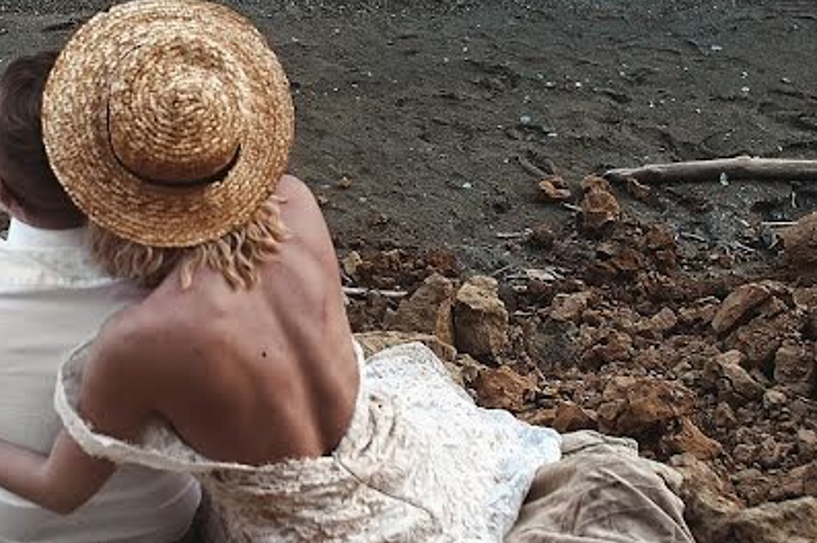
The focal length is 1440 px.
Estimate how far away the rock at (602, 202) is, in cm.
477.0
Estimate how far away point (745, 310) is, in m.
3.988
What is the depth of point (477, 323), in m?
4.059
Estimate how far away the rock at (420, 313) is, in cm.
407.8
